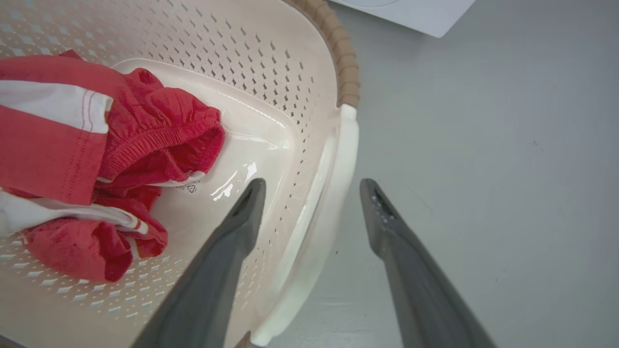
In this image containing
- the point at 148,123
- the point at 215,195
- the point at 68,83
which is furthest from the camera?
the point at 215,195

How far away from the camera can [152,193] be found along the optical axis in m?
0.254

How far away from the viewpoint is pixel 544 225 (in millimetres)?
284

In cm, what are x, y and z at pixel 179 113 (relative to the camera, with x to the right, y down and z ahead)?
(-13.1, -6.0, 24.5)

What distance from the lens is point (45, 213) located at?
16.6cm

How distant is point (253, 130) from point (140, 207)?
141mm

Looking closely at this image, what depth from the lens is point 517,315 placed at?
0.865ft

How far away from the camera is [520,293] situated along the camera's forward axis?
0.881 feet

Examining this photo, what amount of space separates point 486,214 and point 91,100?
16.34 inches

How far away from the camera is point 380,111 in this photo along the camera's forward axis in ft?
1.002

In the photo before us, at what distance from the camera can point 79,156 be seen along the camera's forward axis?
182mm

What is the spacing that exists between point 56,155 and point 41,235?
5.9 cm

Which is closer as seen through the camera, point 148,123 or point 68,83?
point 68,83

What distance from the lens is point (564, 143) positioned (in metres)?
0.303

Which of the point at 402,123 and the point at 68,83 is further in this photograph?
the point at 402,123

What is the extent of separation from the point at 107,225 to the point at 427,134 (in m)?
0.342

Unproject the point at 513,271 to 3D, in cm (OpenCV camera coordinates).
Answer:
(24.3, 11.7, 27.3)

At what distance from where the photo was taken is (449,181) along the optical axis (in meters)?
0.292

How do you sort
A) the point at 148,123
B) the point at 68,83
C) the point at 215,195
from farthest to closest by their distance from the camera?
the point at 215,195 → the point at 148,123 → the point at 68,83

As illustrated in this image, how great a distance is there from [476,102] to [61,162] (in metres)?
0.440

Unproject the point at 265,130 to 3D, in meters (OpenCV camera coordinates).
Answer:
(-0.051, -0.051, 0.287)

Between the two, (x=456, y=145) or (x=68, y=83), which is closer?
(x=68, y=83)

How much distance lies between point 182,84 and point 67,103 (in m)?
0.123
